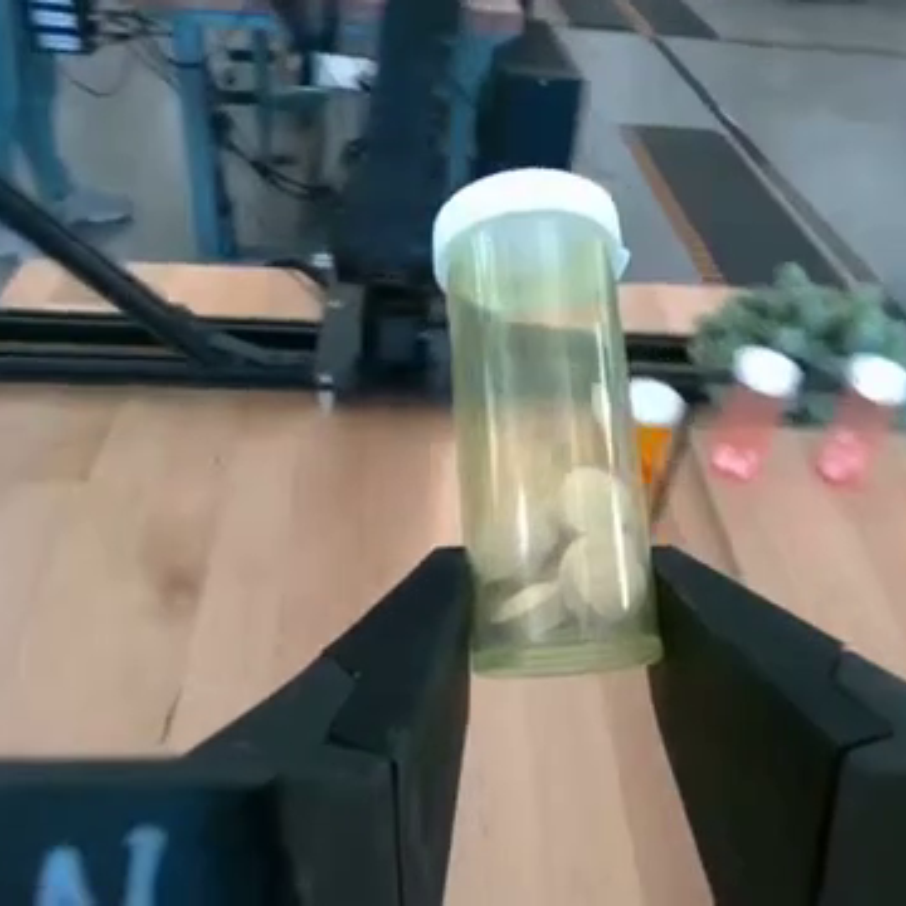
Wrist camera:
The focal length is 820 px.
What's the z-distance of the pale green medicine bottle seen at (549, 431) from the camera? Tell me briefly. Estimated at 10.1cm.
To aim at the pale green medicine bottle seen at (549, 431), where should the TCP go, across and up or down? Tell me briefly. Adjust 0.3cm left and 2.2cm up.
